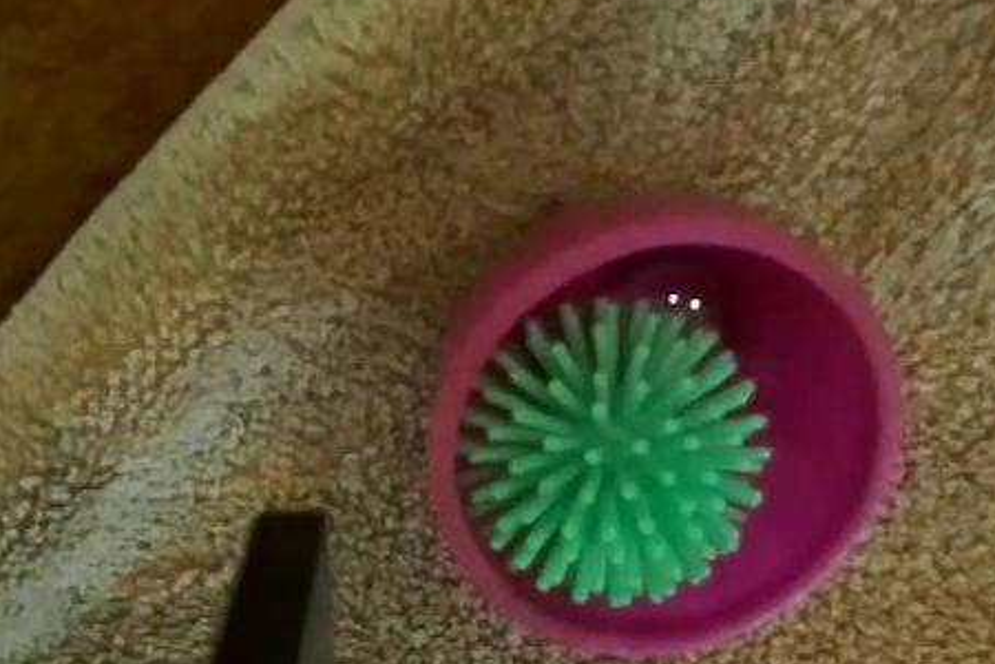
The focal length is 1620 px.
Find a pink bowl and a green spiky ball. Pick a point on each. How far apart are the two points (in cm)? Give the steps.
Pink bowl: at (679, 251), depth ≈ 19.8 cm
Green spiky ball: at (609, 450), depth ≈ 19.1 cm
Offset in the image plane ≈ 2.6 cm
Depth offset = 19.8 - 19.1 = 0.7 cm
Straight-line distance = √(offset in the image plane² + depth offset²) = √(2.6² + 0.7²) = 2.7 cm
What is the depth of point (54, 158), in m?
0.21
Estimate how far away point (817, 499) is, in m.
0.21
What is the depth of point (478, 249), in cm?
21.7
